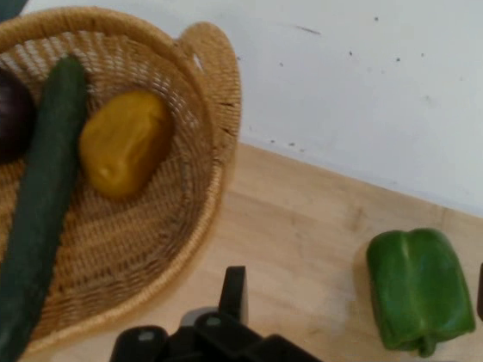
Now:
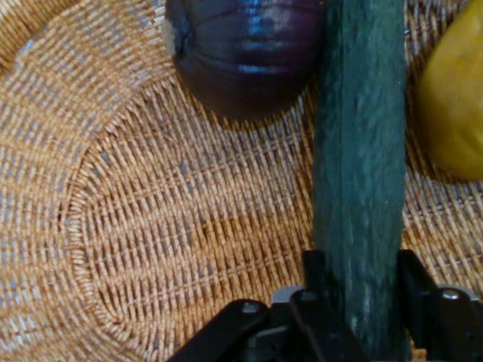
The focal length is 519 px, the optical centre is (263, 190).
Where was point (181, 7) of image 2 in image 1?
out of view
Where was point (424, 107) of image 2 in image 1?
[81, 157]
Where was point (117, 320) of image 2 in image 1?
out of view
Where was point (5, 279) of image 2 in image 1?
out of view
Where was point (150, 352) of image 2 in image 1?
out of view
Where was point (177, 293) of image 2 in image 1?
out of view
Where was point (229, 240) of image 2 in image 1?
out of view
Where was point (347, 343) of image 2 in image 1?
on the gripper
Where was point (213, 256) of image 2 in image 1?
out of view
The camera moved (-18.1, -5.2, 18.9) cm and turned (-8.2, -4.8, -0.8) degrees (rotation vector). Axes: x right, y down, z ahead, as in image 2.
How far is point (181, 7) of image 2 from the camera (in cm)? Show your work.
Match in image 1: out of view, so can't triangulate
Estimated depth ~ 23.6 cm
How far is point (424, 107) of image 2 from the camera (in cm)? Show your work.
Match in image 1: (81, 157)
Lens distortion: small
Corrected for the turn = (81, 157) rotated by (8.2, 4.8, 0.8) degrees = (127, 81)
Parallax in x = 127 - 424 = -297 px
Pixels from centre = 127 - 263 = -136 px
Depth = (focal length * move right - pixels from centre * move ahead) / parallax = (519 * (-18.1) - (-136) * 18.9) / (-297) = (-9393.9 - (-2570.4)) / (-297) = -6823.5 / (-297) = 23.0 cm
